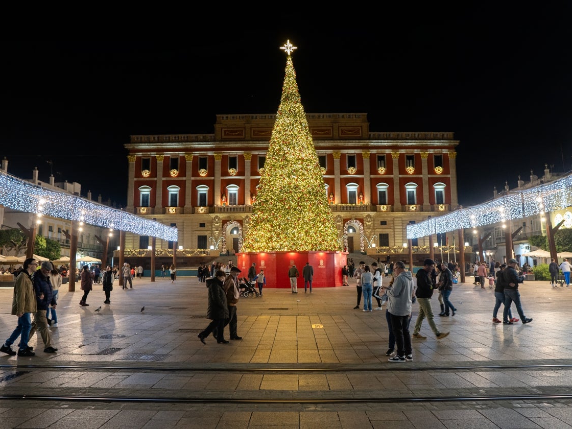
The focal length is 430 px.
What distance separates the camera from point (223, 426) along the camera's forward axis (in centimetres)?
381

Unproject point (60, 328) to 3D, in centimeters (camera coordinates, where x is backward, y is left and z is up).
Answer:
(-933, 496, -250)

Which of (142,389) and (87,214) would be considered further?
(87,214)

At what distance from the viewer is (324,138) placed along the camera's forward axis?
51088mm

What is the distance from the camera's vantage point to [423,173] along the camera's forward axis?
5114 centimetres

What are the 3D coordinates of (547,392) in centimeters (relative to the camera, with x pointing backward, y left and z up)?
(-473, -287, -196)

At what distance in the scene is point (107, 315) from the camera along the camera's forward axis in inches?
451

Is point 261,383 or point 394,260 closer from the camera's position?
point 261,383

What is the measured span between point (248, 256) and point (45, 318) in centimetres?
1645

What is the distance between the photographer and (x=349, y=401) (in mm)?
4520

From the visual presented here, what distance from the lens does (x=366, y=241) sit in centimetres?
4874

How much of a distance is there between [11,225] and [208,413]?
1922 inches

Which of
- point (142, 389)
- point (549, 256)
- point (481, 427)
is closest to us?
point (481, 427)

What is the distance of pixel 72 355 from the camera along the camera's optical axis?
21.8 feet

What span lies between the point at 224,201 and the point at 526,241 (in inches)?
1388

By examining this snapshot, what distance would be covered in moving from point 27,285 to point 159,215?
44741mm

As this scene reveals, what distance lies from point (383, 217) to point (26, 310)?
46.1 m

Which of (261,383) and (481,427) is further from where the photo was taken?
(261,383)

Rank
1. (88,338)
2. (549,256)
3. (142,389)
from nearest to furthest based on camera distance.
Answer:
(142,389) < (88,338) < (549,256)

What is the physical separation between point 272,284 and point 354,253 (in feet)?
81.1

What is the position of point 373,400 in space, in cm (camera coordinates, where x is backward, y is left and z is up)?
(-452, -92, -196)

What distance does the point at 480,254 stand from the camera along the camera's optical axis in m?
32.9

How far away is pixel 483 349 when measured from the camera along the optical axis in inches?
276
